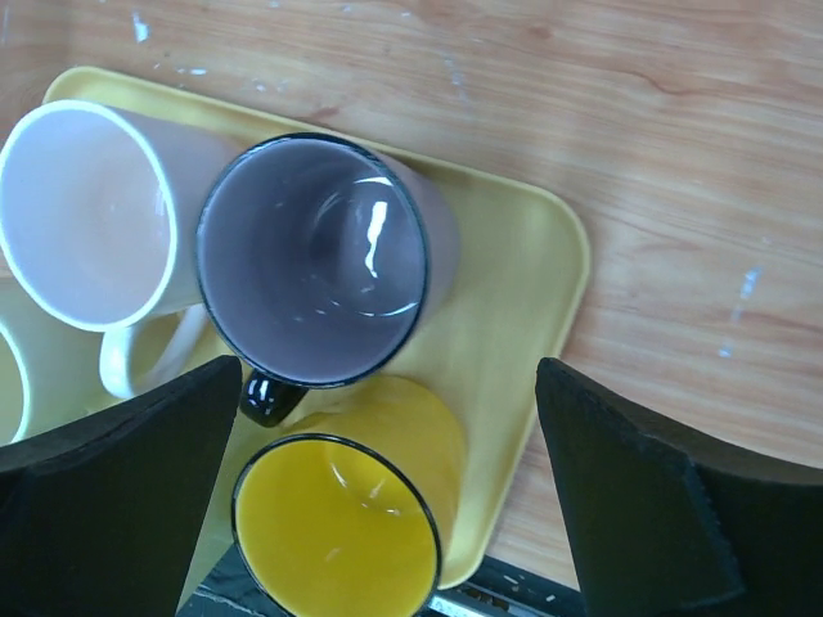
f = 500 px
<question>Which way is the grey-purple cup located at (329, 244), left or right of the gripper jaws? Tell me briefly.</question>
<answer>In this image, the grey-purple cup located at (329, 244) sits on the gripper's left.</answer>
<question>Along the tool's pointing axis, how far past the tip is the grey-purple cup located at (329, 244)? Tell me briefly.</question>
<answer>The axial distance from the jaws to the grey-purple cup located at (329, 244) is 10.2 cm.</answer>
